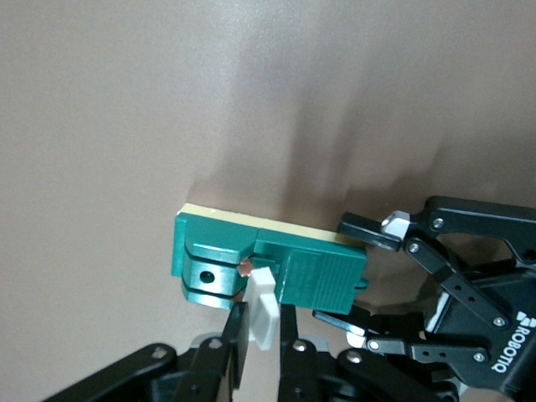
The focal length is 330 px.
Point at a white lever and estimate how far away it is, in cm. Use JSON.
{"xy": [261, 308], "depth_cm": 15.5}
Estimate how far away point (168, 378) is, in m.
0.093
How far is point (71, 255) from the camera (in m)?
0.242
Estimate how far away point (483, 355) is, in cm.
18.2
